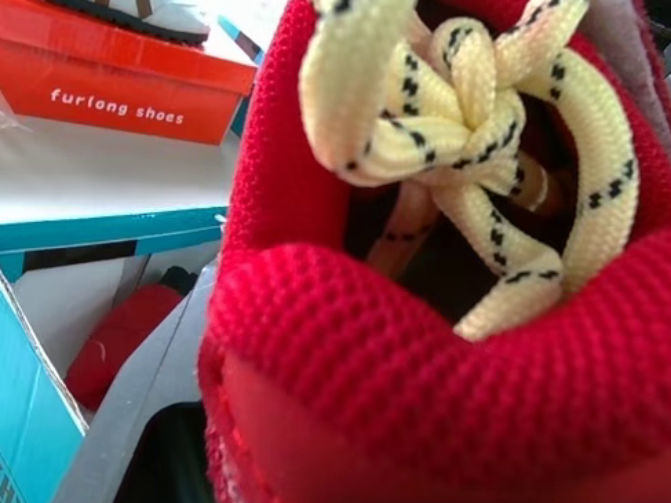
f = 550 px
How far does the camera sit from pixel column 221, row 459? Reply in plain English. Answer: The depth is 6.0 cm.
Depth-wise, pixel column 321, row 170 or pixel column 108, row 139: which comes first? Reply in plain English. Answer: Should be pixel column 321, row 170.
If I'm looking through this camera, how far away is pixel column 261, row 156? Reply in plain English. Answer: Somewhere near 6.3 cm.
